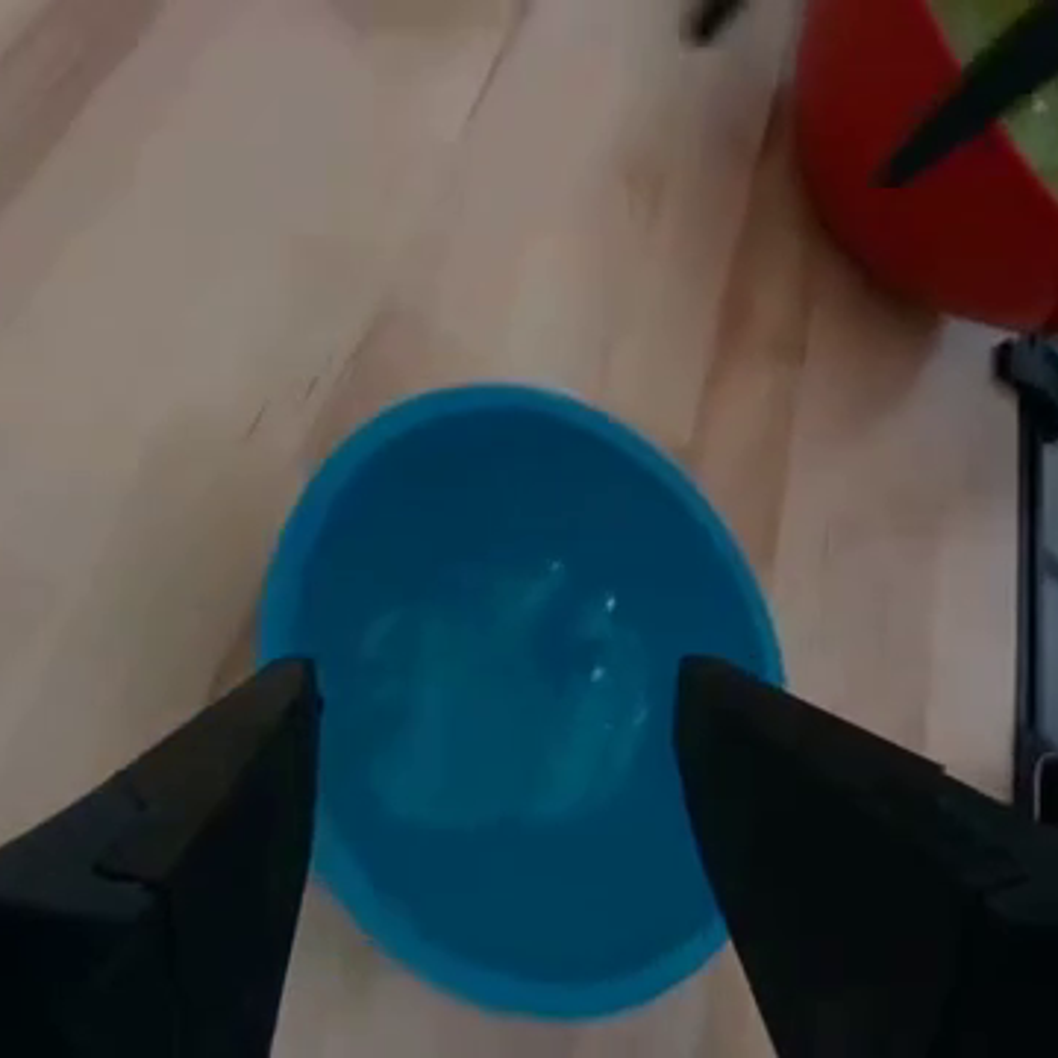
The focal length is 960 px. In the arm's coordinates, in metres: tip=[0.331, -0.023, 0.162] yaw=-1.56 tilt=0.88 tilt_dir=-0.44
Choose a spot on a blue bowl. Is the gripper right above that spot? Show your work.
Blue bowl: at (504, 697)
Going straight down, the gripper lands at: (166, 845)
Gap right in the image: about 0.097 m
Gap up in the image: about 0.048 m
Image right, in the arm's axes = (cos(yaw), sin(yaw)) = (cos(-1.56), sin(-1.56)) = (0.011, -1.000)
Image up, in the arm's axes = (-sin(yaw), cos(yaw)) = (1.000, 0.011)
Move = gap right * image right + gap up * image up = 0.097 * (0.011, -1.000) + 0.048 * (1.000, 0.011) = (0.049, -0.096) m
Target = tip + move = (0.331, -0.023) + (0.049, -0.096) = (0.380, -0.119) m
Length of the move = sqrt(0.049^2 + (-0.096)^2) = 0.108 m
Lined up (within 0.02 m)? 0.108 >= 0.02, so no
